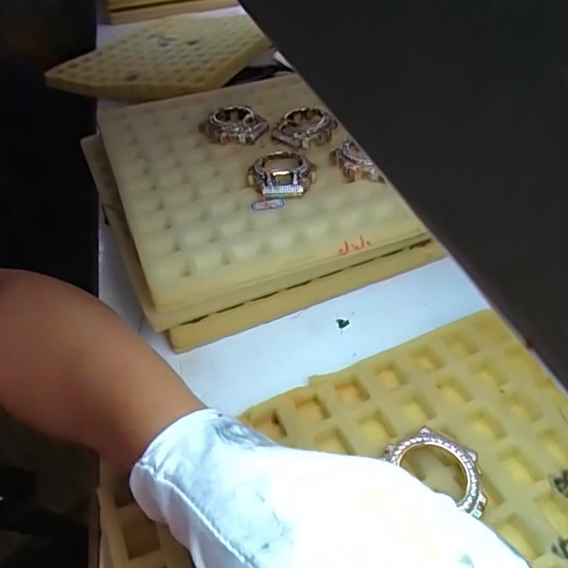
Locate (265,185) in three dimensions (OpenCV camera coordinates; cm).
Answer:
(-1.3, -7.0, 35.5)

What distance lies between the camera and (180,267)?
0.313 m

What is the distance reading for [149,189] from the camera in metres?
0.370

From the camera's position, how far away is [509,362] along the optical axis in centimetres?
30.3

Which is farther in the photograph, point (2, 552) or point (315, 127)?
point (2, 552)

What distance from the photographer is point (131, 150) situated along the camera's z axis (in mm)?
413

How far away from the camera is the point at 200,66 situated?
0.564 m

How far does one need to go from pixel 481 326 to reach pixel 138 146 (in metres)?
0.302

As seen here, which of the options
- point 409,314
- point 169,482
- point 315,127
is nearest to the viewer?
point 169,482

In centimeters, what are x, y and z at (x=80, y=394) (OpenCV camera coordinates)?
(-9.7, 5.3, 23.8)

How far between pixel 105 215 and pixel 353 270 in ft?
0.648

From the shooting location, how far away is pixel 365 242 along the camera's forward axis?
0.335m

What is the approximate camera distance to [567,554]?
0.221 meters

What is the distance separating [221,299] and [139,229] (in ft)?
0.264

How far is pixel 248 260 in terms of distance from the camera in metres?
0.315

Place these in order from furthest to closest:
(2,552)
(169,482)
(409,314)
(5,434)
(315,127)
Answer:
(2,552) > (5,434) > (315,127) > (409,314) > (169,482)

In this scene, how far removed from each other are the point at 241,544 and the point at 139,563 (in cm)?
9.5

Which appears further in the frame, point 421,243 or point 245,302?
point 421,243

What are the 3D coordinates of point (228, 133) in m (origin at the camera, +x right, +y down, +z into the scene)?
(-0.046, -0.127, 0.419)

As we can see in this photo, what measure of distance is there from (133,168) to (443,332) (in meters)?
0.267

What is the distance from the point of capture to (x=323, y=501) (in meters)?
0.163

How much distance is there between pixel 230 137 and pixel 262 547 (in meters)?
0.336

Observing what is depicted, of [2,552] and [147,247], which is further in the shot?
[2,552]
